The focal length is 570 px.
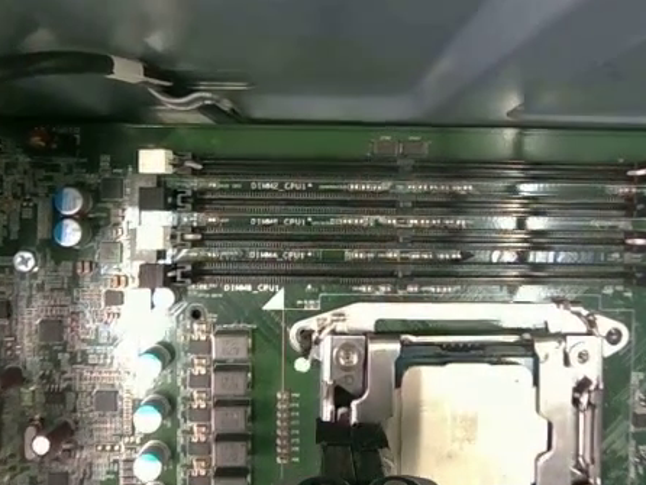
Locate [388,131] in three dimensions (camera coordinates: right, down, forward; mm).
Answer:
(20, -33, 171)

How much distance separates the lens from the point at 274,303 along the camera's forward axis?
17.3 cm

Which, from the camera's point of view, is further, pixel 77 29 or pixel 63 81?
pixel 63 81

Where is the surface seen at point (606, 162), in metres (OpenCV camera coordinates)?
(0.086, -0.024, 0.173)

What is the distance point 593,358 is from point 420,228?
6.4cm

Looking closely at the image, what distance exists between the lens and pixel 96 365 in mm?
171

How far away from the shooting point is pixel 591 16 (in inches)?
3.47

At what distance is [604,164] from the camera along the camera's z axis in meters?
0.173

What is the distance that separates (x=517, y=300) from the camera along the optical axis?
0.175 m

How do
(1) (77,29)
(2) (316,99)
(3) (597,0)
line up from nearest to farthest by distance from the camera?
1. (3) (597,0)
2. (1) (77,29)
3. (2) (316,99)

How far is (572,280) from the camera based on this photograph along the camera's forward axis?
0.175m

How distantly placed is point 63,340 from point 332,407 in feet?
0.271

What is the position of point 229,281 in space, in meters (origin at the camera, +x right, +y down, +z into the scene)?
(-0.028, 0.012, 0.171)

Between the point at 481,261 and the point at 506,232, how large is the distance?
0.45 inches

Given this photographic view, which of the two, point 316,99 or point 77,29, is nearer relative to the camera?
point 77,29

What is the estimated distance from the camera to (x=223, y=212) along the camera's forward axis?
0.551 ft

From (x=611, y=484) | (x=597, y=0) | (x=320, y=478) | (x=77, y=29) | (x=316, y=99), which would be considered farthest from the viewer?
(x=611, y=484)

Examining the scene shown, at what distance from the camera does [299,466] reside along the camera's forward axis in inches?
6.89

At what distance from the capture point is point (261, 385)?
0.173 m

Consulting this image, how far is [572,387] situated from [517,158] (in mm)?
70

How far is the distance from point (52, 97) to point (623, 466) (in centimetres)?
19.7

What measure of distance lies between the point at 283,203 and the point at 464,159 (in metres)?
0.056

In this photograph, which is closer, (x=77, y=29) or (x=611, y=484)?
(x=77, y=29)
